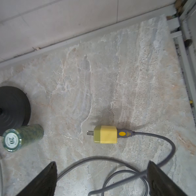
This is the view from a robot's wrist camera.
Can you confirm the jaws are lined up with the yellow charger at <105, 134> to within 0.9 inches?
no
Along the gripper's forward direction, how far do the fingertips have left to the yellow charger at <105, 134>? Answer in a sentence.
Along the gripper's pointing direction, the yellow charger at <105, 134> lies ahead of the fingertips by 3.9 inches.
